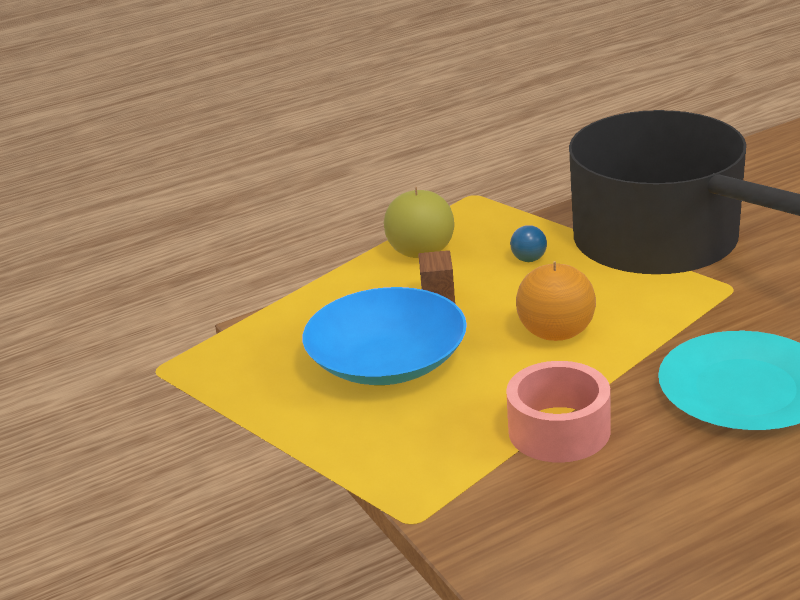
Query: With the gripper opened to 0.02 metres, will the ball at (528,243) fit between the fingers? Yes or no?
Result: No
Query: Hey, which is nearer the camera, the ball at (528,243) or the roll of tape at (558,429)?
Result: The roll of tape
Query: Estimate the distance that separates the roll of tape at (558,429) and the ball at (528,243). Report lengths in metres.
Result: 0.36 metres
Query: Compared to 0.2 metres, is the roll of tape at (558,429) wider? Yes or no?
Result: No
